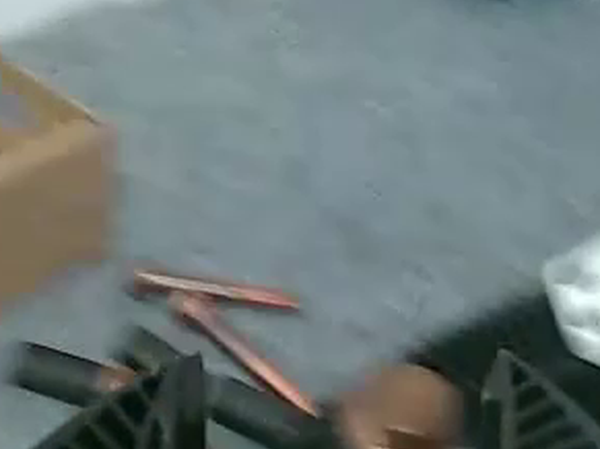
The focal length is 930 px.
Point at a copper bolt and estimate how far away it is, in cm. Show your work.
Location: (194, 309)
Edges: (176, 293), (295, 407)
Size in the image = sqrt((295 - 176)**2 + (407 - 293)**2) = 165 px
Actual size ~ 7.0 cm
Distance = focal length * actual size / size in the image = 930 * 7.0 / 165 = 39.5 cm
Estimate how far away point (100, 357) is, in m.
0.380
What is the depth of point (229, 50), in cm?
58.0
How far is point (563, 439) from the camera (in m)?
0.105
